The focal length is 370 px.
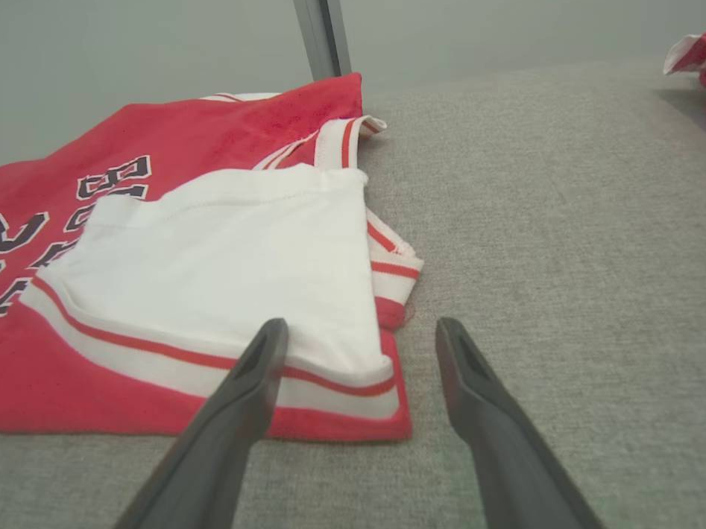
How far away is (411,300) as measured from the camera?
135mm

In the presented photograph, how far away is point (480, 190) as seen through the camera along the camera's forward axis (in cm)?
17.6

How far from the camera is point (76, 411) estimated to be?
0.398ft

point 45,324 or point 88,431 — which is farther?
point 45,324

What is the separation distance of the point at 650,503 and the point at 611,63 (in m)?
0.31

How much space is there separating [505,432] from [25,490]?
0.492ft

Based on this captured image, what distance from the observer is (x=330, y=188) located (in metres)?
0.17

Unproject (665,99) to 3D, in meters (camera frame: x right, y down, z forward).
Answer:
(0.184, -0.098, 0.217)

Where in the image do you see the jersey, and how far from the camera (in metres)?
[235,147], 0.223 metres

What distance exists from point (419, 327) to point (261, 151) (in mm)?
148

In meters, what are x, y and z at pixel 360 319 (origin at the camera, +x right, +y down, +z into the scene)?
(0.002, 0.017, 0.110)

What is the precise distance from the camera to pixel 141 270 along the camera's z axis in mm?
148

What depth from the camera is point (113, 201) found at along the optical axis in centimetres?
18.4

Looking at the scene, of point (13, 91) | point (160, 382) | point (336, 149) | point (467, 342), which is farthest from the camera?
point (13, 91)

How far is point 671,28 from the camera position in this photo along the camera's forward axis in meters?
0.53

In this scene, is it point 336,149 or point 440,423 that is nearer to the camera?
point 440,423

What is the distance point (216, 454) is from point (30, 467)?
0.348 feet

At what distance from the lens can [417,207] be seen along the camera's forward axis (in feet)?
0.57
